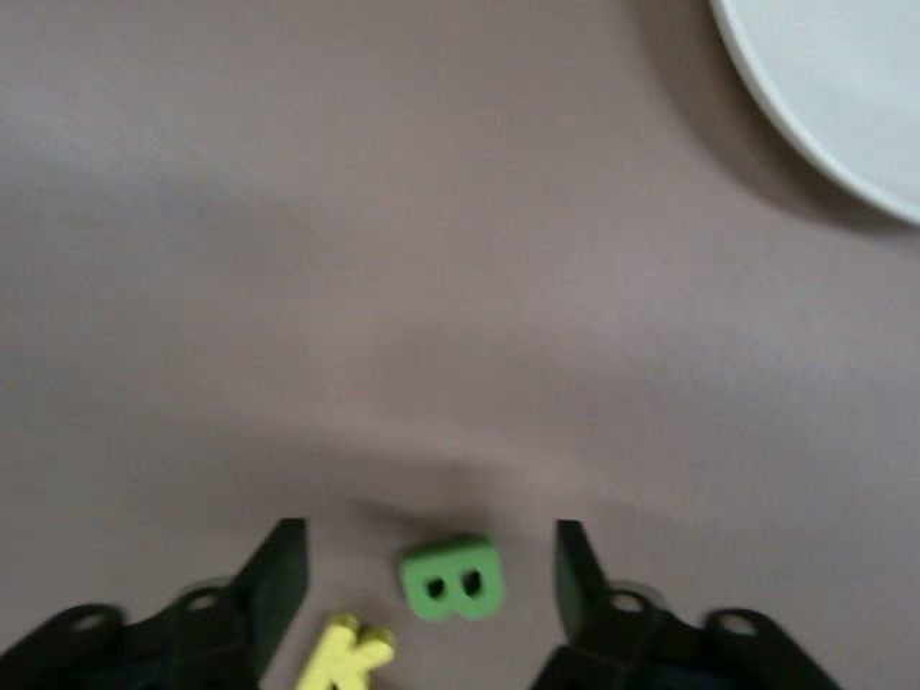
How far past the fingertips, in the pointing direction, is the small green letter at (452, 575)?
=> 12 mm
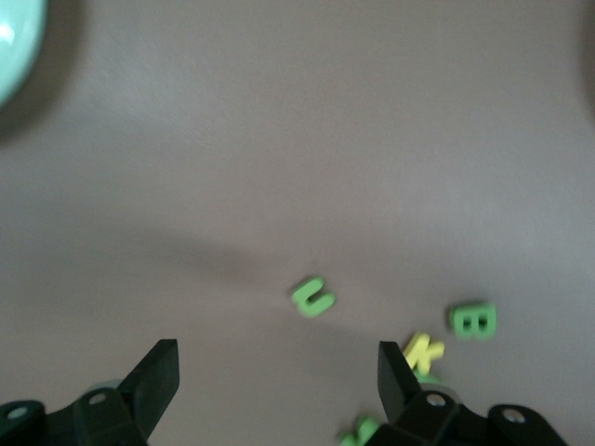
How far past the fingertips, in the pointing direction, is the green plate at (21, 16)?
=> 71 mm
